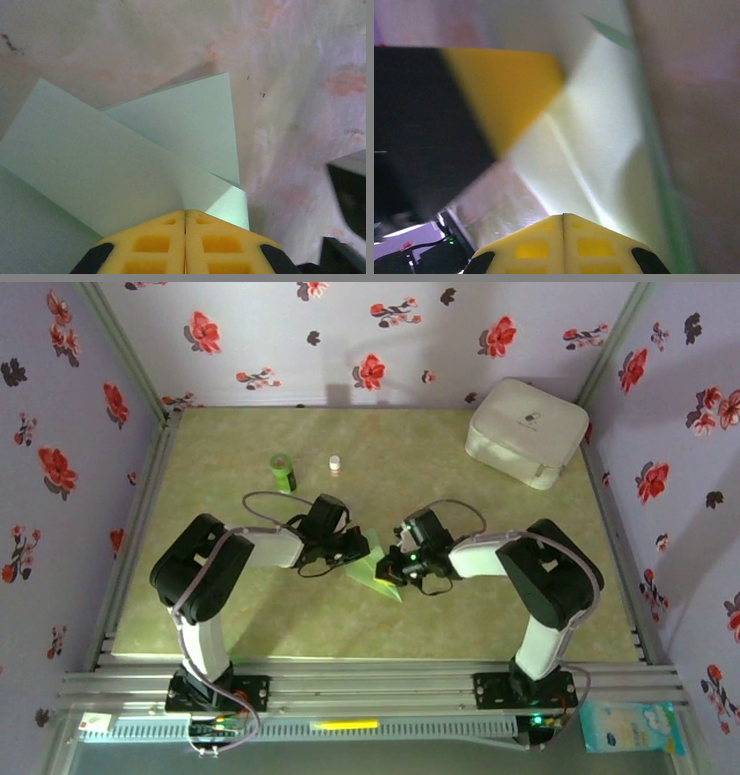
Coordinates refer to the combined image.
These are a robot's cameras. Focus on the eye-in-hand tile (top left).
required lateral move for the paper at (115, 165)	Left
